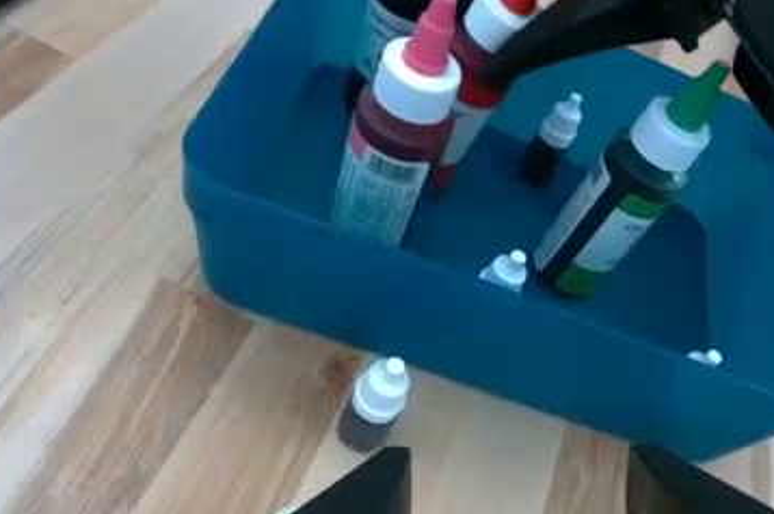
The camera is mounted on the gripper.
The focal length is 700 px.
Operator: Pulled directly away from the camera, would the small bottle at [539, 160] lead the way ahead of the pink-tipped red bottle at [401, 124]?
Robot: Yes
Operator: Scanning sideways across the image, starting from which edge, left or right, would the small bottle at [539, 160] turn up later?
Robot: Left
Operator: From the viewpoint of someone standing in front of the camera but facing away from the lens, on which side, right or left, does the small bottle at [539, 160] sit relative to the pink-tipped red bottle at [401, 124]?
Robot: Right
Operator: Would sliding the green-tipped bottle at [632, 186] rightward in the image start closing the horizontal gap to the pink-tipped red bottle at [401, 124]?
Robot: No
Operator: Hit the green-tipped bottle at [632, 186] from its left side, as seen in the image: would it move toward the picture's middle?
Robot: No
